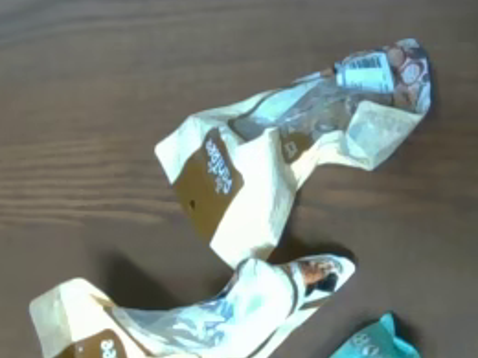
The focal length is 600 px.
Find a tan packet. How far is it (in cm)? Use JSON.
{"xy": [241, 153], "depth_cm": 41.9}
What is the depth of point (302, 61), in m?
0.496
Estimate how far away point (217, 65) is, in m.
0.520
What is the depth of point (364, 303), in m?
0.417
